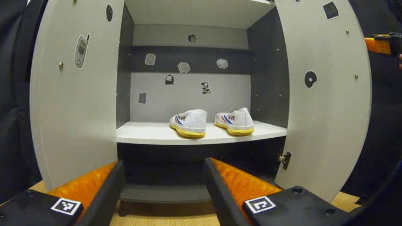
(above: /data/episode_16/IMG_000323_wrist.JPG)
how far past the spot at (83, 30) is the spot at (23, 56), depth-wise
~0.299 m
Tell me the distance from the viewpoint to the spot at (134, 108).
~0.652 m
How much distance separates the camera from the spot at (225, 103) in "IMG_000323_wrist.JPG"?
~0.728 m
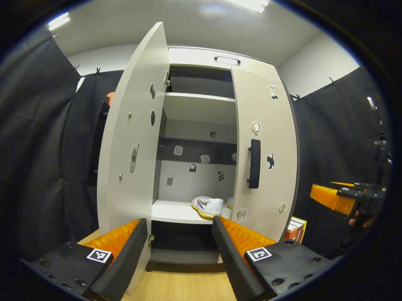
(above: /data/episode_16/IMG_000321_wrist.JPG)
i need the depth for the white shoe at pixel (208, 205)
~0.404 m
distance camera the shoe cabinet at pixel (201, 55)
~0.497 m
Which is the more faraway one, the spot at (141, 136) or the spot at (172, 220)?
The spot at (172, 220)
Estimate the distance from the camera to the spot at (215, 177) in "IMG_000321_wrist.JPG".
~0.684 m
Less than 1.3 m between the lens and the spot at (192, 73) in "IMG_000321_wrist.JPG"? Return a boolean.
True
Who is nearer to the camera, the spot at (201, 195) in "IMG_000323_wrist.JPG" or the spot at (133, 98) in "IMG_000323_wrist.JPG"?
The spot at (201, 195) in "IMG_000323_wrist.JPG"
